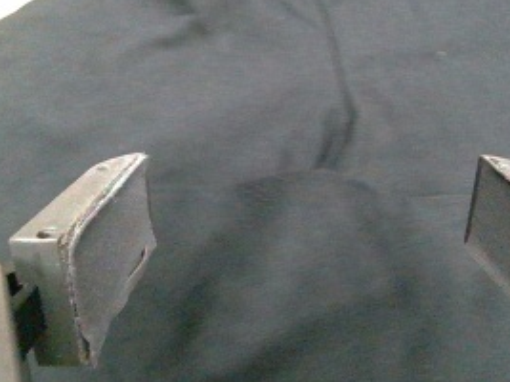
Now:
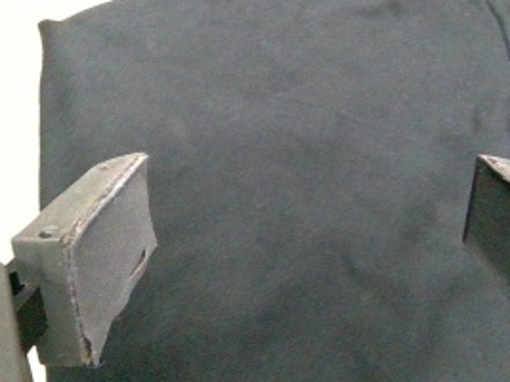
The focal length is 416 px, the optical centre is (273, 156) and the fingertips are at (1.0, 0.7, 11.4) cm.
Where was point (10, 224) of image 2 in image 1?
out of view
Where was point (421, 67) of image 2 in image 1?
[230, 95]
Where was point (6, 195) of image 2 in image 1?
out of view
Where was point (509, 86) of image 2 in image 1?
[331, 95]
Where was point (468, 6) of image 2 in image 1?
[289, 5]
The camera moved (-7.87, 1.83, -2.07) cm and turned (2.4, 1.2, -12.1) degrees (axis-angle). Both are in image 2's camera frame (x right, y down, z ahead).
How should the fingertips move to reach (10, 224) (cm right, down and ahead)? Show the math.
In image 1: out of view, so can't triangulate
Depth: about 12.3 cm
Right of the camera = (x - centre x) * depth / focal length = (10 - 273) * 12.3 / 416 = -7.8 cm
Down from the camera = (y - centre y) * depth / focal length = (224 - 156) * 12.3 / 416 = 2.0 cm
Offset = (right, down, depth) - fingertips = (-7.8, 2.0, 12.3) - (1.0, 0.7, 11.4) = (-8.8, 1.3, 0.9) cm
Is that point where the fingertips would close? no
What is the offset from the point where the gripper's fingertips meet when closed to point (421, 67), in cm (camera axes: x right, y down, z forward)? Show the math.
In image 1: (230, 95)
Lens distortion: small
Without the rotation = (230, 95) rotated by (-2.4, -1.2, 12.1) degrees = (233, 104)
Shift in x = 233 - 421 = -188 px
Pixels from centre = 233 - 273 = -40 px
Depth = (focal length * move right - pixels from centre * move ahead) / shift = (416 * (-7.87) - (-40) * (-2.07)) / (-188) = (-3273.92 - 82.8) / (-188) = -3356.72 / (-188) = 17.9 cm
Right of the camera = (x - centre x) * depth / focal length = (421 - 273) * 17.9 / 416 = 6.4 cm
Down from the camera = (y - centre y) * depth / focal length = (67 - 156) * 17.9 / 416 = -3.8 cm
Offset = (right, down, depth) - fingertips = (6.4, -3.8, 17.9) - (1.0, 0.7, 11.4) = (5.4, -4.5, 6.5) cm
Is that point where the fingertips would close? no
